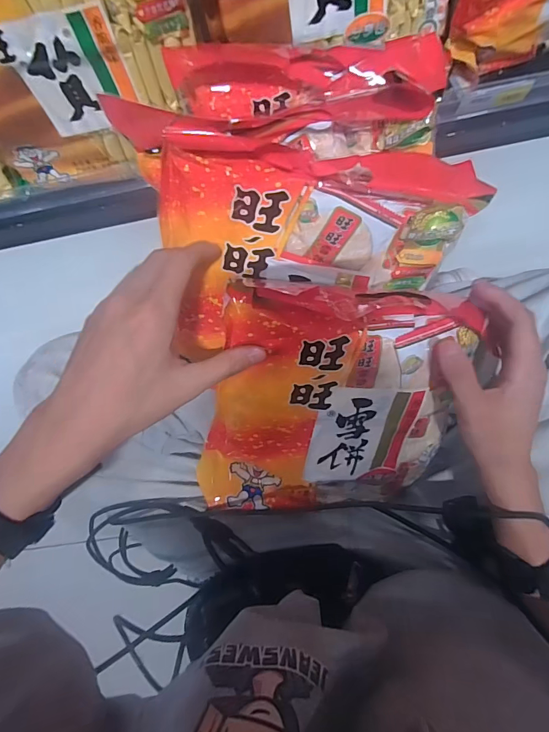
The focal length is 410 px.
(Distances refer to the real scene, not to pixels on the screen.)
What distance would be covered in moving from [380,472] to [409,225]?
0.239 m

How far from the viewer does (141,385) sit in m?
0.252

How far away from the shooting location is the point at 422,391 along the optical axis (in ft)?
1.210

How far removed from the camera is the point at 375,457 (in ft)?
1.326

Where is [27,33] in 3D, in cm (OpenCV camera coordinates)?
(-21.7, -29.2, 36.3)

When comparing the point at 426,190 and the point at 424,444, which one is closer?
the point at 426,190

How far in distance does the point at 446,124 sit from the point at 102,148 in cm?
41.1

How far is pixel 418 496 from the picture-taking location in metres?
0.469

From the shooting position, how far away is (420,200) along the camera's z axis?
32.0 cm

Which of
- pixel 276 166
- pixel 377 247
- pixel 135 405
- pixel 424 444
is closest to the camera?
pixel 135 405

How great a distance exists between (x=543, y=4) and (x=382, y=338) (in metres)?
0.400

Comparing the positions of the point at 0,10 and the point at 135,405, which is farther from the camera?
the point at 0,10

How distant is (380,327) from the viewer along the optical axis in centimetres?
33.5

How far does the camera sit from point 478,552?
1.255 feet

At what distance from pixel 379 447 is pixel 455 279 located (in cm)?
24.9

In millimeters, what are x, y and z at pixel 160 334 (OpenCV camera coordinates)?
(-70, -20, 254)

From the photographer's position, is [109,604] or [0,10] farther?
[109,604]

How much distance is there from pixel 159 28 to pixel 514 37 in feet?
1.230

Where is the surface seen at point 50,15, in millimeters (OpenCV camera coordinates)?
(-191, -300, 354)

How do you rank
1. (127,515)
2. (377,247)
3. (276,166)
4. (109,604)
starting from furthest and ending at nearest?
(109,604), (127,515), (377,247), (276,166)

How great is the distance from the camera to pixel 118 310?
0.254m

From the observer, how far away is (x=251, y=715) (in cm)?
18.7

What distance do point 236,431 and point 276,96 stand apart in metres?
0.330
